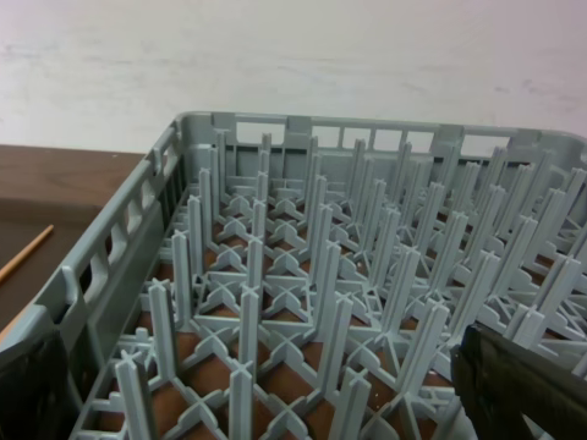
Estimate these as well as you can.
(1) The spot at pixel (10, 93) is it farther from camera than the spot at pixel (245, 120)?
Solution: yes
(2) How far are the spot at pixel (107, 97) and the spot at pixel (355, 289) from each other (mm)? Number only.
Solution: 443
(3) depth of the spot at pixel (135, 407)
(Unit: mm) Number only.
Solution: 188
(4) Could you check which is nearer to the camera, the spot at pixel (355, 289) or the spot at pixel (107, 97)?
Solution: spot at pixel (355, 289)
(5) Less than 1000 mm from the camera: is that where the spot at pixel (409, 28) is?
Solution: yes
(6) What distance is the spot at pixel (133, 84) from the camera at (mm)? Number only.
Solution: 537
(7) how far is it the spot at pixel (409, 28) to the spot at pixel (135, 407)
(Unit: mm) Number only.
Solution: 505
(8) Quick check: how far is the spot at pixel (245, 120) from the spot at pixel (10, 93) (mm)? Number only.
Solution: 376
